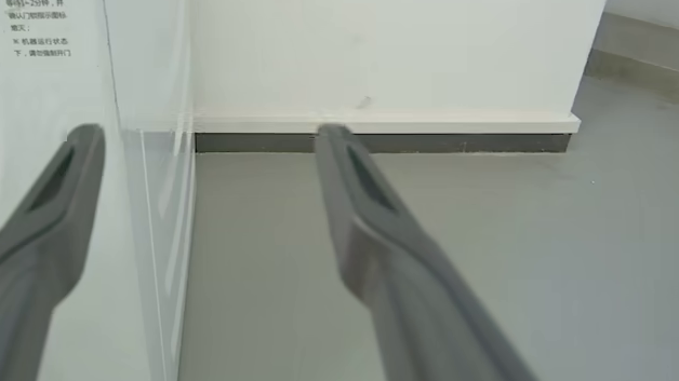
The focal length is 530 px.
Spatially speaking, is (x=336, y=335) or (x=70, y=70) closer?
(x=70, y=70)

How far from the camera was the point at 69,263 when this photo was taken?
3.22 inches

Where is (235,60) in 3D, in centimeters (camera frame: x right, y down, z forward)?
(-18.0, -22.9, 92.1)

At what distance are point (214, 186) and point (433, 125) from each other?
41.1cm

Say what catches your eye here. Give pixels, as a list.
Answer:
- dark skirting (378,139)

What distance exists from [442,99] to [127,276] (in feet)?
2.536

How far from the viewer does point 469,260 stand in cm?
86.8

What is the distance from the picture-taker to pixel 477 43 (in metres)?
0.958

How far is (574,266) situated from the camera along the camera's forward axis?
0.881m

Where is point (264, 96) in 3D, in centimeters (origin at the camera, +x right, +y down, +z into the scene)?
(-13.4, -17.1, 96.9)

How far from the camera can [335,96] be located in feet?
3.234

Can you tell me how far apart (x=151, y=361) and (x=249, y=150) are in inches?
25.41

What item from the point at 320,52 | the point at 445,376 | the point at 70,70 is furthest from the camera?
the point at 320,52

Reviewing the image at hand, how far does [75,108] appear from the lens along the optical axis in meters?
0.265

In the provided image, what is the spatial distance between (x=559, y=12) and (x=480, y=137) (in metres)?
0.251

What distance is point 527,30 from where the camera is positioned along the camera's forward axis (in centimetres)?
95.5

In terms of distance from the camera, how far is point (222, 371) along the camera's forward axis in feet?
2.172

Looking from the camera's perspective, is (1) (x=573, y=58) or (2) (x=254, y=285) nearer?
(2) (x=254, y=285)
